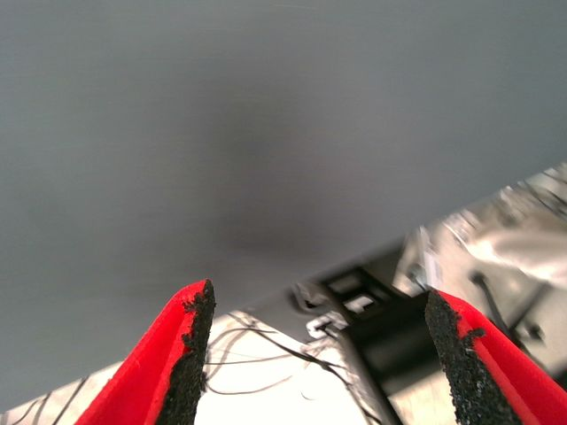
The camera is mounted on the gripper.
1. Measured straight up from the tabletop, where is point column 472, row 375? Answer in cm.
14.0 cm
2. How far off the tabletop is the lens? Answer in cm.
18.4 cm
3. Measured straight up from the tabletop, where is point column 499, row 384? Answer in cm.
14.6 cm
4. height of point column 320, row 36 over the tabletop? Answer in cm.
0.0 cm
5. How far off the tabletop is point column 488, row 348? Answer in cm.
13.8 cm
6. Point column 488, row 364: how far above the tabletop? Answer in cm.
14.2 cm
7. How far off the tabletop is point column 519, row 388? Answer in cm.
14.8 cm
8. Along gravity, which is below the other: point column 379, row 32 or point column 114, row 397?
point column 379, row 32
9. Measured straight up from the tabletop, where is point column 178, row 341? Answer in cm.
12.3 cm
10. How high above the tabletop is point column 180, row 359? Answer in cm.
12.8 cm
